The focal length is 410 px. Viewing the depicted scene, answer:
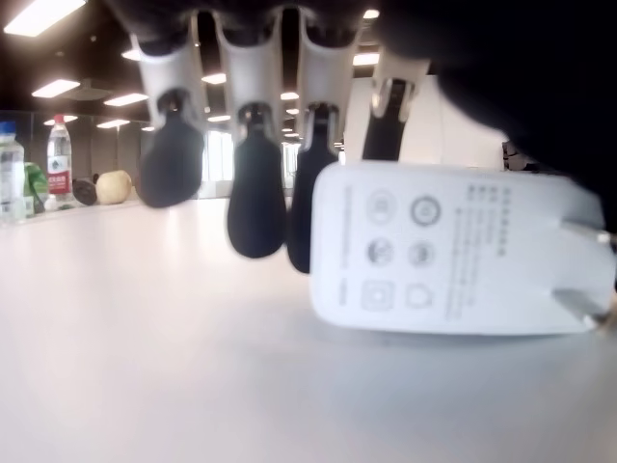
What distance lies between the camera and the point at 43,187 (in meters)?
0.659

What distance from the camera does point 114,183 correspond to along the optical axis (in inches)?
27.89

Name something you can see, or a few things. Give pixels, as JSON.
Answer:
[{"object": "charger", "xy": [453, 251]}]

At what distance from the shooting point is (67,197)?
760mm

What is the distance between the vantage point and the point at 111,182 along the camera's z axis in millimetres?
705
